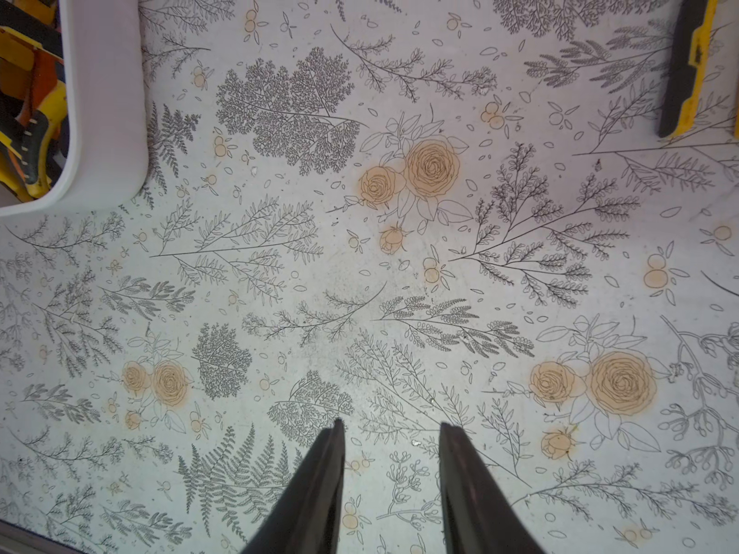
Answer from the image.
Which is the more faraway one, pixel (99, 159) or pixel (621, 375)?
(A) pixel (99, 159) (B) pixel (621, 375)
(A)

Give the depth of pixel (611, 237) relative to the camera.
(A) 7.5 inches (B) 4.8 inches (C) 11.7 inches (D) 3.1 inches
(A)

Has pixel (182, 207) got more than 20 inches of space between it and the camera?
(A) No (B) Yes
(A)

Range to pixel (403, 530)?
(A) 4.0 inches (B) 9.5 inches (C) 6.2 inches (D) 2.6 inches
(B)

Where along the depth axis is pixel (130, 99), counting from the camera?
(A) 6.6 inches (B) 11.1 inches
(B)

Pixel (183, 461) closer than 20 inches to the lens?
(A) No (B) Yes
(B)

